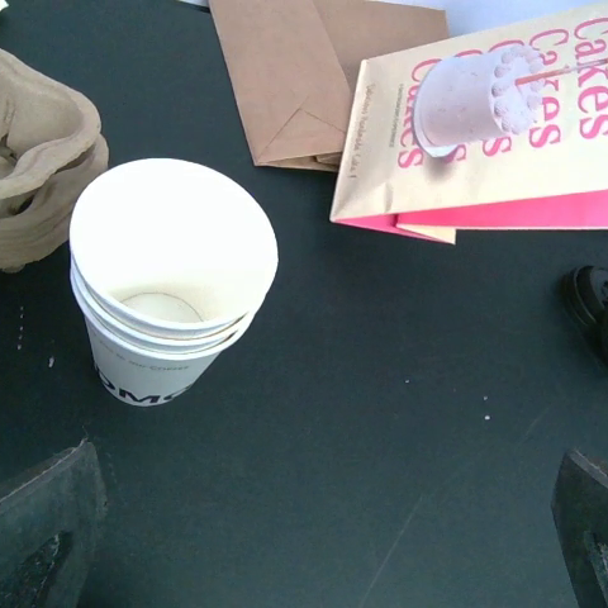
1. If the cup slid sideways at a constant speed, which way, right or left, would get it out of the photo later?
Right.
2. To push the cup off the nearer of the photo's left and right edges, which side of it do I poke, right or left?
Right.
